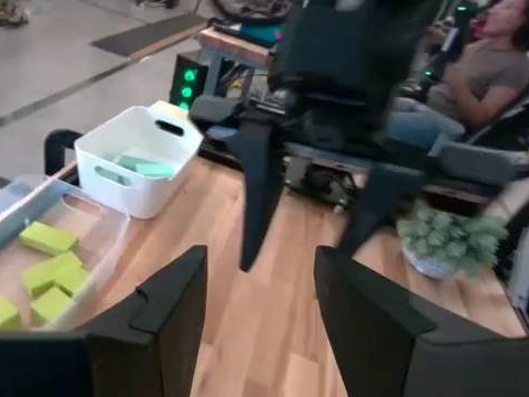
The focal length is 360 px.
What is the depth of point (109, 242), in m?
0.471
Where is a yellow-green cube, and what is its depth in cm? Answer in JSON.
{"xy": [50, 303], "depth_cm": 34.4}
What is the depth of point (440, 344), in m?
0.056
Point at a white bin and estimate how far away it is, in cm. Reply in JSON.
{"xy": [155, 137], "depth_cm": 64.1}
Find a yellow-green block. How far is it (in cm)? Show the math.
Location: (47, 238)
Endpoints: (23, 231), (74, 248)
Apparent size = √((74 - 23)² + (248 - 231)²) = 54 px
Actual size ≈ 6.5 cm
Distance = focal length · actual size / apparent size = 360 · 6.5 / 54 = 43.3 cm
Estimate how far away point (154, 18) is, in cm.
477.2
